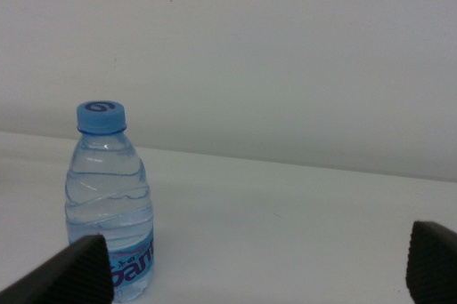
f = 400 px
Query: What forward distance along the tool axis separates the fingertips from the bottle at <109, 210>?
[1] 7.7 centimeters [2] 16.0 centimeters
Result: 2
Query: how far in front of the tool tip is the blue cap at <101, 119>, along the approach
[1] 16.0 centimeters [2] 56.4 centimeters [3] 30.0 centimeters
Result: 1
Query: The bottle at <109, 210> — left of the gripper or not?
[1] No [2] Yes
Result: 2
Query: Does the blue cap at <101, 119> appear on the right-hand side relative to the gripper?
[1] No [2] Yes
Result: 1
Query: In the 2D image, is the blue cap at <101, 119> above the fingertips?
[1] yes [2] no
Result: 1
